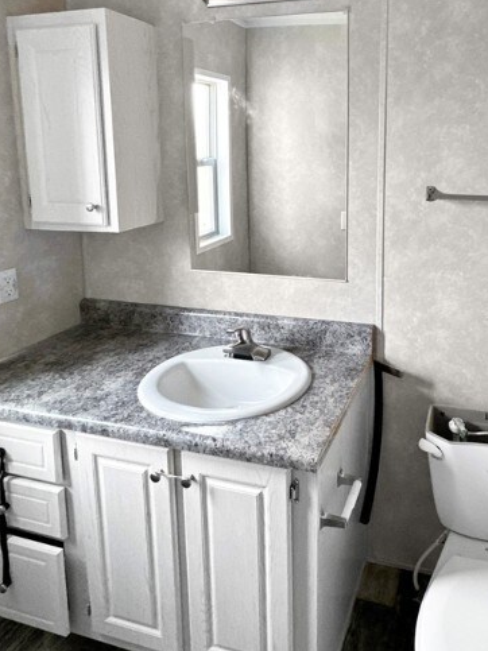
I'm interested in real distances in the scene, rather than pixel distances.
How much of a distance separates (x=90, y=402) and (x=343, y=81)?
46.8 inches

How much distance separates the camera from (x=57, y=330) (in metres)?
2.41

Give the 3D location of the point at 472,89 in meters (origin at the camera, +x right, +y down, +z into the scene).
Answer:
(0.64, -0.66, 1.90)

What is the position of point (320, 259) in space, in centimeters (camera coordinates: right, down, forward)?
(24, -21, 215)

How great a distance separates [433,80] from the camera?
1.93 meters

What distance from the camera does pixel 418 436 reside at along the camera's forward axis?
2.18 m

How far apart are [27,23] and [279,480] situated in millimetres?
1527

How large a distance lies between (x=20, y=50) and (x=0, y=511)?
1.35m

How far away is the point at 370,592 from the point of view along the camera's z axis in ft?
7.23

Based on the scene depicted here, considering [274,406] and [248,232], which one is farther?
[248,232]

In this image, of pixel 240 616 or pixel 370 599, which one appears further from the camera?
pixel 370 599

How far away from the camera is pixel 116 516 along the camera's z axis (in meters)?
1.75

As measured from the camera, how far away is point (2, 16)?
79.9 inches

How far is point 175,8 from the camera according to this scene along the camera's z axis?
2162mm

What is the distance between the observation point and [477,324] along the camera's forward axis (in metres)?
2.03

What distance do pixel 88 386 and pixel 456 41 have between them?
4.66 ft

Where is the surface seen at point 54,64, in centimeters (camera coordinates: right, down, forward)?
(-56, -77, 200)

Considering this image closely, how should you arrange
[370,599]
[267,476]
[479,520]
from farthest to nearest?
[370,599] → [479,520] → [267,476]

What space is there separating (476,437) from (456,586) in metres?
0.51

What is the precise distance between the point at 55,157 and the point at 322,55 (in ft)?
2.83

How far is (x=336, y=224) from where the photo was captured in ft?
6.93

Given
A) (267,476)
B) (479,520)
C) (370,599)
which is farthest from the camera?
(370,599)

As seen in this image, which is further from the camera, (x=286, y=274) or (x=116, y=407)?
(x=286, y=274)
